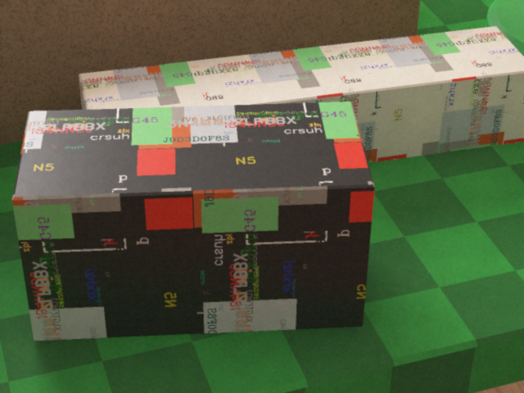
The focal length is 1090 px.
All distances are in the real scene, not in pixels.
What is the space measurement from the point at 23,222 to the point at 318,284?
11.1 cm

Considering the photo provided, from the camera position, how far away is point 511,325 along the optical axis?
1.406ft

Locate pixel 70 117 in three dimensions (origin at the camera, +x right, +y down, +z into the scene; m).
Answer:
(-0.074, -0.030, 0.421)

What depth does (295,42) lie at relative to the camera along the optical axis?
22.37 inches

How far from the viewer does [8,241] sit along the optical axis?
0.468 metres

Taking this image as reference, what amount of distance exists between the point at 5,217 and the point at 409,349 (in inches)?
7.40

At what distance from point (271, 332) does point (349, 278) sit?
0.127 ft

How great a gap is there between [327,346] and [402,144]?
13.4 centimetres

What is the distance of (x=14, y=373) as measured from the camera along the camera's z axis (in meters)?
0.405

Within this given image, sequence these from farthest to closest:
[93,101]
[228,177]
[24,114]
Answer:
[24,114] → [93,101] → [228,177]

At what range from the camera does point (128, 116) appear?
0.422 metres

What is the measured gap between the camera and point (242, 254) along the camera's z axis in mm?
400

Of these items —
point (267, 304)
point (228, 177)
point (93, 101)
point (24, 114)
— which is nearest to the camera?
point (228, 177)

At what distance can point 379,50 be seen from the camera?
1.719 feet

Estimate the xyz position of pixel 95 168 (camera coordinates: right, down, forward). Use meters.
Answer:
(-0.060, -0.010, 0.393)

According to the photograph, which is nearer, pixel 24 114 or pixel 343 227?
pixel 343 227

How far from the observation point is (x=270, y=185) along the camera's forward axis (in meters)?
0.386

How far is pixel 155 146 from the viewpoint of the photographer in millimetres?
405

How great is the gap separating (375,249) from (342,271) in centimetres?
6.1

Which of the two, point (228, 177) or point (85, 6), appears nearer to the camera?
point (228, 177)

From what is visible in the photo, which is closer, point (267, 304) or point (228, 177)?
point (228, 177)

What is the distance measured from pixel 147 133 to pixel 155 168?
23mm

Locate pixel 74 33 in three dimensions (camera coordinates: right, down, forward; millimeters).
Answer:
(-88, -76, 512)
